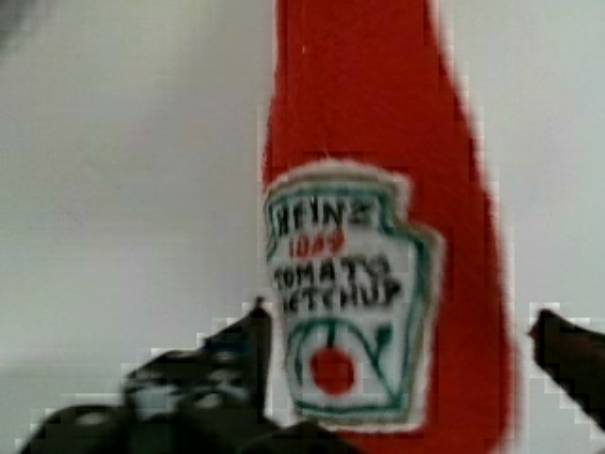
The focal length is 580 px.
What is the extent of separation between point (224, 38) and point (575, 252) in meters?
0.16

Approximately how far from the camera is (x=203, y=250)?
230 millimetres

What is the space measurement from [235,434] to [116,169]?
16.0cm

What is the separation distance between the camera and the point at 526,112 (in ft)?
0.76

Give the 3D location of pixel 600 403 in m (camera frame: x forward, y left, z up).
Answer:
(0.136, -0.068, -0.041)

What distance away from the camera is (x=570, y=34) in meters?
0.23

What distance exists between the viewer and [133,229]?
0.753ft

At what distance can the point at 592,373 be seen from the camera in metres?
0.14

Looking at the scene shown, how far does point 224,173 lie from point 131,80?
5.2 centimetres

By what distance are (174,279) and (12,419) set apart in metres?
0.08

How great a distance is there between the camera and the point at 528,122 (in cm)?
23.1

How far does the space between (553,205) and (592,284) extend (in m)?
0.03

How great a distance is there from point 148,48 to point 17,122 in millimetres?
60

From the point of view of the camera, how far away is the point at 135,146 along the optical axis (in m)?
0.23

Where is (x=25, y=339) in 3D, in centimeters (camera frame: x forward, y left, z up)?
(22.7, 10.8, -4.4)

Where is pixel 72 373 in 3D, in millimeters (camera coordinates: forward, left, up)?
(226, 89, -57)

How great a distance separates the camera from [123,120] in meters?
0.23

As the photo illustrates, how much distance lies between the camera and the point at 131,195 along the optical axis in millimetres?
230
